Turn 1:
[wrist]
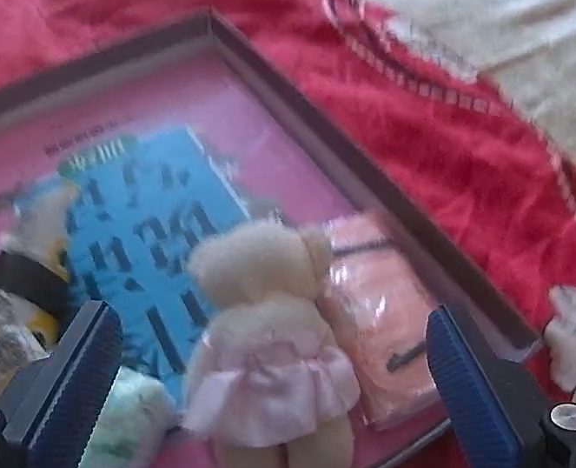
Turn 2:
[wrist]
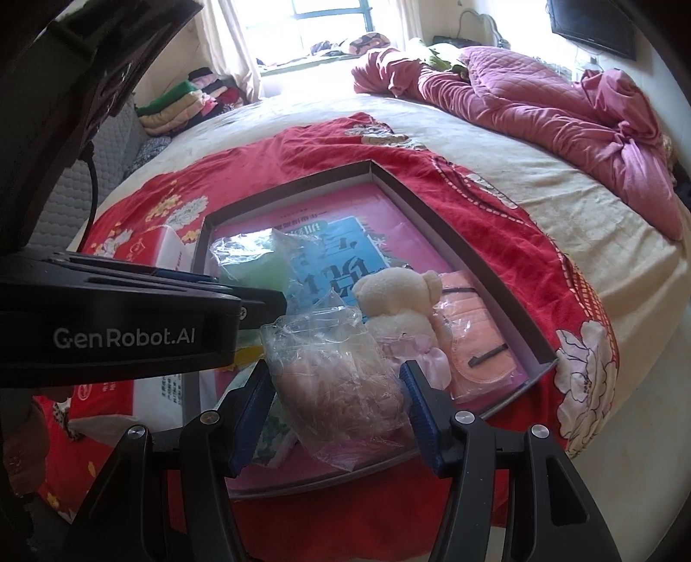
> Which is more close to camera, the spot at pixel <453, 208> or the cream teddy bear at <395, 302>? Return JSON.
{"value": "cream teddy bear at <395, 302>"}
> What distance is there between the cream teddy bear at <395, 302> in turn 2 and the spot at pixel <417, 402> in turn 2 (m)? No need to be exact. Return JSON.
{"value_m": 0.08}
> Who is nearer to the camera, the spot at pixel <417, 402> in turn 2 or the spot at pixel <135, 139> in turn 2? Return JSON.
{"value": "spot at pixel <417, 402> in turn 2"}
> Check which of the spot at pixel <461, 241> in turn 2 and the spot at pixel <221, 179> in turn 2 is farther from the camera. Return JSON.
{"value": "spot at pixel <221, 179> in turn 2"}
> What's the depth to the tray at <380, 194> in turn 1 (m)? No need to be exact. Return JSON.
{"value_m": 0.25}
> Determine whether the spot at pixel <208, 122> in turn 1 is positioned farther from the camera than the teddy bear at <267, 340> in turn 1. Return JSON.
{"value": true}
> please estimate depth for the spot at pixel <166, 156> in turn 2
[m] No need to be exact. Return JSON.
{"value_m": 0.89}
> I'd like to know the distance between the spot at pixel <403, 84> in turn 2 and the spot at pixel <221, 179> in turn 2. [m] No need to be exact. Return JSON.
{"value_m": 0.70}
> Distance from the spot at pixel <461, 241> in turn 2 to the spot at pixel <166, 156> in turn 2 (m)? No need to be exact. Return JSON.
{"value_m": 1.26}
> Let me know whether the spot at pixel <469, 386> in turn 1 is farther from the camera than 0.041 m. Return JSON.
{"value": true}
